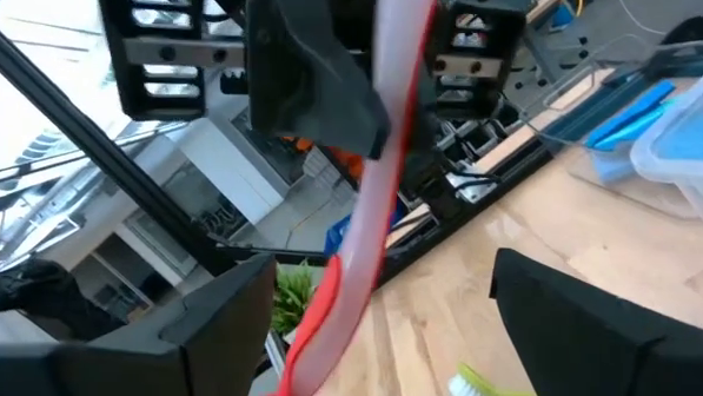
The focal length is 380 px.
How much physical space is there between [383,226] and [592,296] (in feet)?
0.214

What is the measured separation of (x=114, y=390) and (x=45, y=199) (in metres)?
5.964

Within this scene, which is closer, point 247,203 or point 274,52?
point 274,52

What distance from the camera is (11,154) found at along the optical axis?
12.253 feet

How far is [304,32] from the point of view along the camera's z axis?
13.6 centimetres

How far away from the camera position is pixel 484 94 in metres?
0.209

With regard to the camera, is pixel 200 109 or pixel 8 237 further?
pixel 8 237

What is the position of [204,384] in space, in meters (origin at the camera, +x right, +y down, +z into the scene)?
(-0.025, 0.032, 0.064)

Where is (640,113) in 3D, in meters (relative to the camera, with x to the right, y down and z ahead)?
(0.362, -0.105, 0.477)

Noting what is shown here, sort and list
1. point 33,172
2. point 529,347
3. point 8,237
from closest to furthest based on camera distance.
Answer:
point 529,347, point 33,172, point 8,237

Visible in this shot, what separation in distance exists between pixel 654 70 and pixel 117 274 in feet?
18.430

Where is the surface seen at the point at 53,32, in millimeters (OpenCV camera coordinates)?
(-2721, -1511, 3375)

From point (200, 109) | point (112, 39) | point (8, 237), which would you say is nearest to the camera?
point (112, 39)

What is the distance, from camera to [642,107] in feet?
1.573

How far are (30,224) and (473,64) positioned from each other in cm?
602.9

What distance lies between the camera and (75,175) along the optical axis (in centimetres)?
470.9

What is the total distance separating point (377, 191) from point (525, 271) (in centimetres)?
5.1

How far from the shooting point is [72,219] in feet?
15.503

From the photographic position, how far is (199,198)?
527.3 cm

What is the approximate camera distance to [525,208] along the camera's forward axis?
0.559 m

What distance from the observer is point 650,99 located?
49.2 cm

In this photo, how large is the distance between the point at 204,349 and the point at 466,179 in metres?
0.651

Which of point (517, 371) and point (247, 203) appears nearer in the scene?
point (517, 371)
